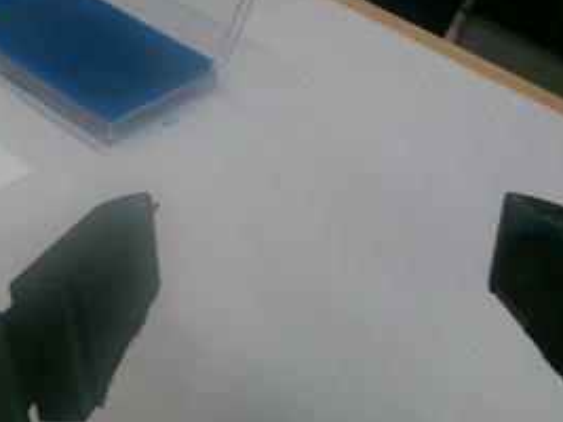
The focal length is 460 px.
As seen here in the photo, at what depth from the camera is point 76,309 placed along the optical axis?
6.8 cm

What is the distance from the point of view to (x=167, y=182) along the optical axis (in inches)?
8.55

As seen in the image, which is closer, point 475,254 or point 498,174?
point 475,254

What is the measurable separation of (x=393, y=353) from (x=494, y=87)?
0.30m

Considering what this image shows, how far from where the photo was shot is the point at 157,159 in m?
0.23

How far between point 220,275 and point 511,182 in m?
0.21

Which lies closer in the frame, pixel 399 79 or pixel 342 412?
pixel 342 412

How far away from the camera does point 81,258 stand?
2.81 inches

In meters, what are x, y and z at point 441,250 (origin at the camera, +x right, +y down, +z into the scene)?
(0.082, 0.020, 0.232)

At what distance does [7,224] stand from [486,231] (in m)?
0.23

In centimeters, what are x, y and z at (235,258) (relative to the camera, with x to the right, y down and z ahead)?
(-2.0, 2.0, 19.6)

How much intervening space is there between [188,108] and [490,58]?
1.61m

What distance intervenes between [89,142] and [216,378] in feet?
0.43

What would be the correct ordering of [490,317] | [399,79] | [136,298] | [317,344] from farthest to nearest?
[399,79]
[490,317]
[317,344]
[136,298]

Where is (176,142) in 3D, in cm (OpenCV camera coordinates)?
(-5.5, -3.6, 23.9)

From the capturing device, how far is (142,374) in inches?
6.04

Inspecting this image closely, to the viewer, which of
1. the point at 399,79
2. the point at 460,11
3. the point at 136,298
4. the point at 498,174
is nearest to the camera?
the point at 136,298

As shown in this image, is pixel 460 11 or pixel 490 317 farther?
pixel 460 11

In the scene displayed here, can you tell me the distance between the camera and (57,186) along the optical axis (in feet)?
0.66

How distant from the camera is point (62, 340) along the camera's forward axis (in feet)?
0.22

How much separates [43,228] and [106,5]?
175 mm

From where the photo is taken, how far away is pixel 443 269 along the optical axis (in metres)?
0.22

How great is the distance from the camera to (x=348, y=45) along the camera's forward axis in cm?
37.6
